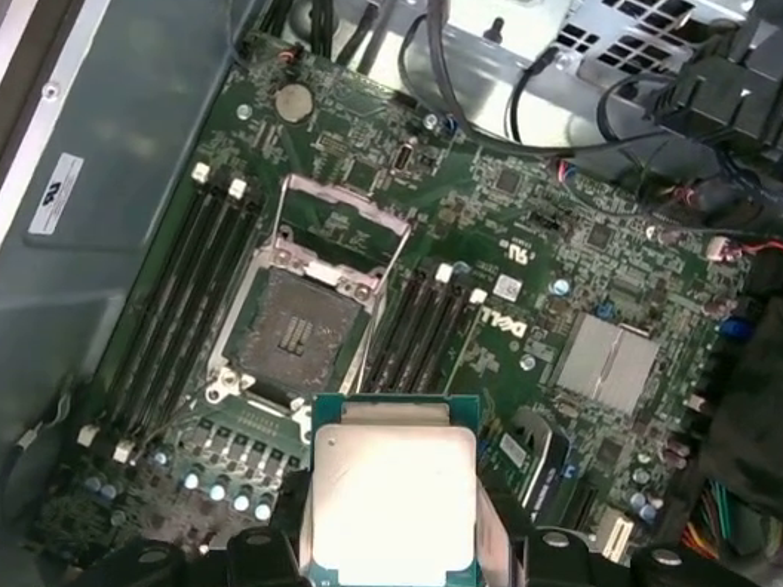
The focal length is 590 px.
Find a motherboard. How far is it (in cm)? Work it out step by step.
Position in the image: (344, 249)
Endpoints: (136, 285), (662, 507)
Apparent size = sqrt((662 - 136)^2 + (507 - 285)^2) = 571 px
Physical size ≈ 30.6 cm
Distance from the camera = focal length * physical size / apparent size = 590 * 30.6 / 571 = 31.6 cm
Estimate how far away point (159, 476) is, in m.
0.314
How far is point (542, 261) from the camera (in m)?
0.320
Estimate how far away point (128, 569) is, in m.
0.098
